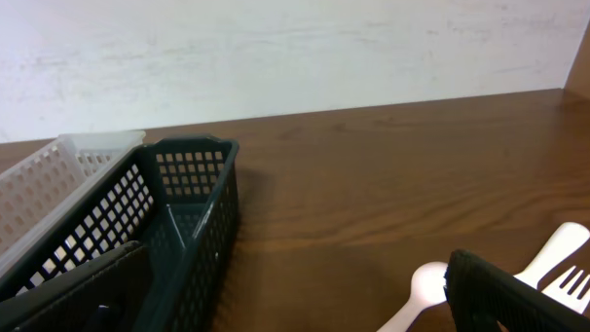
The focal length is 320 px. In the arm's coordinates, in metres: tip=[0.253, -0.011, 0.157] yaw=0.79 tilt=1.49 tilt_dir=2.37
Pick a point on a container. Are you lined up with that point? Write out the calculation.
Container: at (161, 202)
Going straight down, the gripper lands: below the image
Error right in the image ~ -0.188 m
Error up in the image ~ 0.245 m
Image right, in the arm's axes = (cos(yaw), sin(yaw)) = (cos(0.79), sin(0.79)) = (0.704, 0.710)
Image up, in the arm's axes = (-sin(yaw), cos(yaw)) = (-0.710, 0.704)
Move = error right * image right + error up * image up = -0.188 * (0.704, 0.710) + 0.245 * (-0.710, 0.704) = (-0.306, 0.039) m
New position = tip + move = (0.253, -0.011) + (-0.306, 0.039) = (-0.053, 0.028) m
Length of the move = sqrt((-0.306)**2 + 0.039**2) = 0.308 m
Lined up (within 0.02 m)? 0.308 >= 0.02, so no
